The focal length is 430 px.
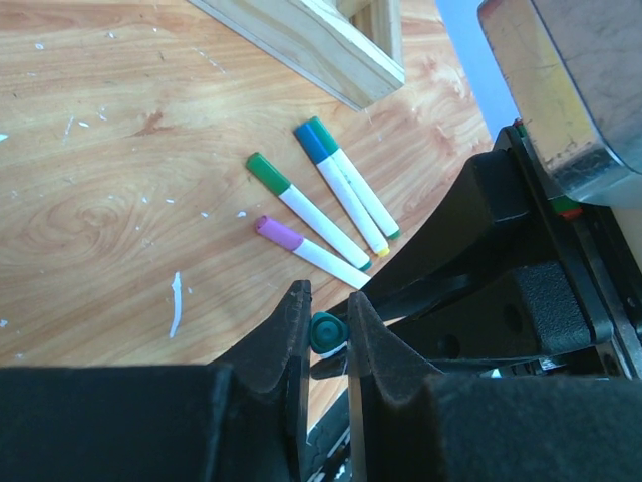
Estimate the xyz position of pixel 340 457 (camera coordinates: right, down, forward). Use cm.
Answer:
(1.3, 14.3, 28.4)

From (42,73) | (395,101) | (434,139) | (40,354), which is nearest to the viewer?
(40,354)

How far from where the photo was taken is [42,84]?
0.676 feet

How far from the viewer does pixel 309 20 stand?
0.966 ft

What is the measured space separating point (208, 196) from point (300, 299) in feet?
0.487

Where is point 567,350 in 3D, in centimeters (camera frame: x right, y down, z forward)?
(5.7, 2.5, 9.8)

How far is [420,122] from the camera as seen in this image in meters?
0.475

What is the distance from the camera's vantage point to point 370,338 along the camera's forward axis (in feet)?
0.318

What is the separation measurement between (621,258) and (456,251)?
42mm

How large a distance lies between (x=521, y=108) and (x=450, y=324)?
0.260ft

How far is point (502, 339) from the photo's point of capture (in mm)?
112

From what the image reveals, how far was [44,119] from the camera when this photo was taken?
0.203m

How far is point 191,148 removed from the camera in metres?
0.256

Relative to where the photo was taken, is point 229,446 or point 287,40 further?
point 287,40

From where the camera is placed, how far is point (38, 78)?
205 millimetres

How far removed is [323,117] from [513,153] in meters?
0.257

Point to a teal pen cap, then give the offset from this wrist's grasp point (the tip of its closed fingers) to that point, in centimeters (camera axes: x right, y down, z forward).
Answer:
(330,332), offset (-0.1, 0.7, -2.2)

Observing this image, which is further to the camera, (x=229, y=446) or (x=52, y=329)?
(x=52, y=329)
